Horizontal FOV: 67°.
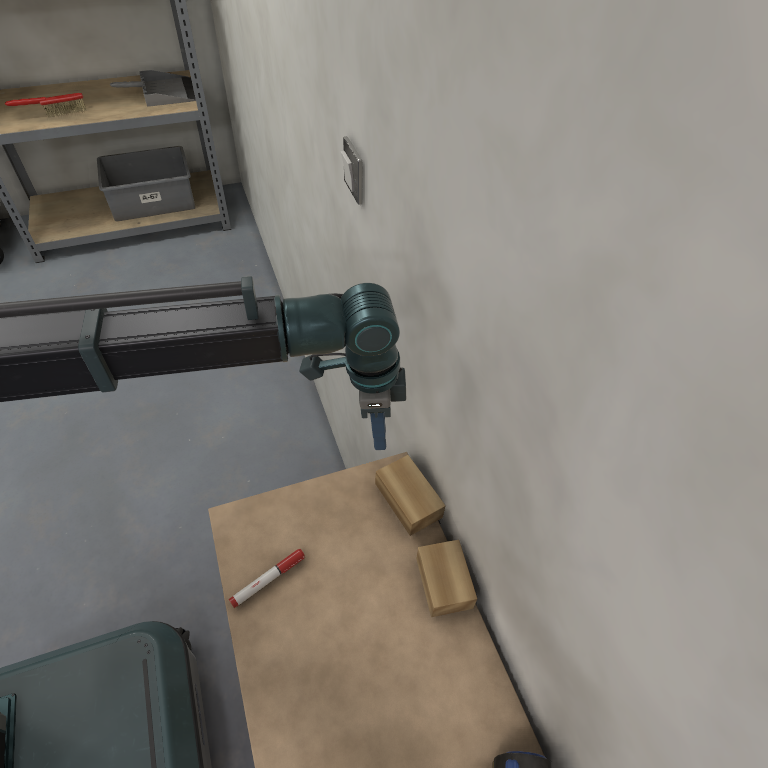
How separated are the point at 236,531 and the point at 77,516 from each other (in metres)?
1.149

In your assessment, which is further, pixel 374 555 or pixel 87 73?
pixel 87 73

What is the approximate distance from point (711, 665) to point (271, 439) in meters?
1.764

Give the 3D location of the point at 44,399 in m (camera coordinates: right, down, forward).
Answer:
(-1.274, 0.058, 2.155)

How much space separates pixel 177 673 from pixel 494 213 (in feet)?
4.328

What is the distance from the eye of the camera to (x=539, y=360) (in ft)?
1.878

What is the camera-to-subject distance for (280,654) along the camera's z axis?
0.868 metres

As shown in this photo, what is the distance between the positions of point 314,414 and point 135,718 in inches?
44.05

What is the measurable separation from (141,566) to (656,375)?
1733 mm

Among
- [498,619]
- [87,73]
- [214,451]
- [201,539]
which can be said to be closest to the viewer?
[498,619]

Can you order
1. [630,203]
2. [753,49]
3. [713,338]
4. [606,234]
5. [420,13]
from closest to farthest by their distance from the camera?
[753,49] → [713,338] → [630,203] → [606,234] → [420,13]

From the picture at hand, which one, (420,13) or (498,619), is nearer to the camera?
(420,13)

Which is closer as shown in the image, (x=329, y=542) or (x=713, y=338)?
(x=713, y=338)

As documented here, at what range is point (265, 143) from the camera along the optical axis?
196.6 cm

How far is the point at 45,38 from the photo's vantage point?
239.3cm

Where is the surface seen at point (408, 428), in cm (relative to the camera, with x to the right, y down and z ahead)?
(4.7, 8.5, 110.0)

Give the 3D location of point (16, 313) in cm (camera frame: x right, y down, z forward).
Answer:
(-36.3, -7.0, 56.7)

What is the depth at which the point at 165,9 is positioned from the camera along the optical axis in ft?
8.072

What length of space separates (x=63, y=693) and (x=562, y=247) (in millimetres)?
1449

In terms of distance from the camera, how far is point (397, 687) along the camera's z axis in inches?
33.25

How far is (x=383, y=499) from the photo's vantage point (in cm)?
104.2

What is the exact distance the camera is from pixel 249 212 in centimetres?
297.3

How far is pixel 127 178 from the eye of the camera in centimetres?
285.5
